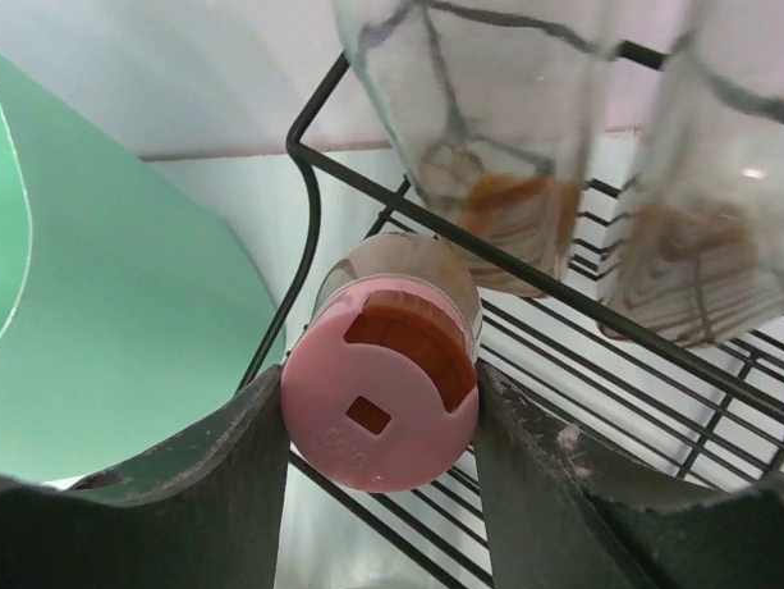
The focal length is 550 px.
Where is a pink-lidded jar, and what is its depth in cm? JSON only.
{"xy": [377, 374], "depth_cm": 12.1}
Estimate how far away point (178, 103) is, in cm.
43.2
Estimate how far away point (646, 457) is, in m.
0.362
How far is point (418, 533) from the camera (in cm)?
39.5
